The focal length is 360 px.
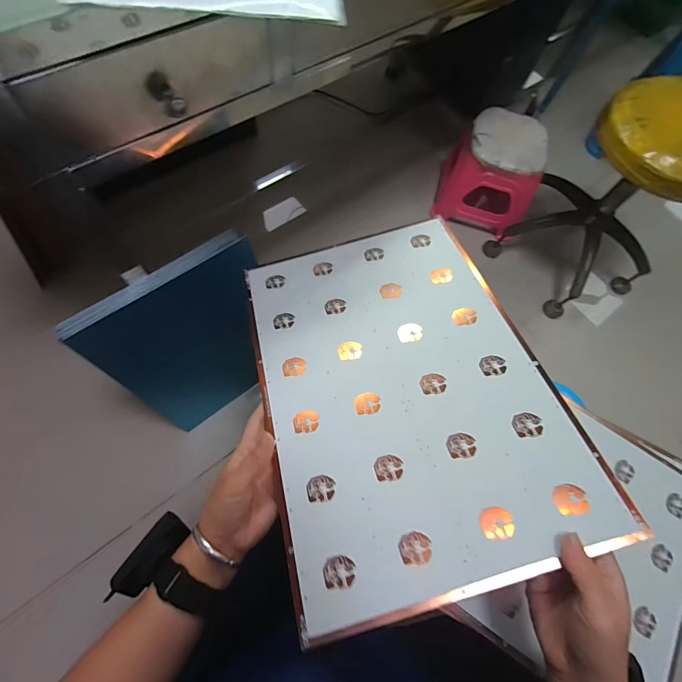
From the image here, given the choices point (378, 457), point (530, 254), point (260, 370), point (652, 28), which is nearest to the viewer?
point (378, 457)

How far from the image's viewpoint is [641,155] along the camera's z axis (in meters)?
0.71

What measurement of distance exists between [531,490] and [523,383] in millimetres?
104

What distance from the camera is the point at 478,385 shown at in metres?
0.38

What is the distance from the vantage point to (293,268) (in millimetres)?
497

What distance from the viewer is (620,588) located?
282mm

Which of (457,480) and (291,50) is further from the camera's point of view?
(291,50)

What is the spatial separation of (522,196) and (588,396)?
0.75m

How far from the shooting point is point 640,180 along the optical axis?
73.5cm

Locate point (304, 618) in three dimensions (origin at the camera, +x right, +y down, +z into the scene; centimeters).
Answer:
(-3.0, 22.5, 29.1)

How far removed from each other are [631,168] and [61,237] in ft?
4.22

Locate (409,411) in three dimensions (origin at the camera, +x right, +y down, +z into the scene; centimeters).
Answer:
(7.1, 7.3, 37.3)

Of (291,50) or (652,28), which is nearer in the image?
(291,50)

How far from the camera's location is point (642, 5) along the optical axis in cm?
142.7

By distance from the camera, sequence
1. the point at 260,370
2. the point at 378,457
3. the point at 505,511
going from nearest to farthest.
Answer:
the point at 505,511 < the point at 378,457 < the point at 260,370

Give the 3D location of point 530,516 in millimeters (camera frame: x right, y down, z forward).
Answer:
(161, 149, 306)

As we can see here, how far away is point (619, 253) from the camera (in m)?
1.03

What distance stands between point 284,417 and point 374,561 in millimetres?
159

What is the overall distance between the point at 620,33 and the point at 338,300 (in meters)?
1.97

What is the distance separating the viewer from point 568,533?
0.960 ft

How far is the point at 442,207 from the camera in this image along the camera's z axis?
3.655 feet

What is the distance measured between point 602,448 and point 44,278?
1.20 metres
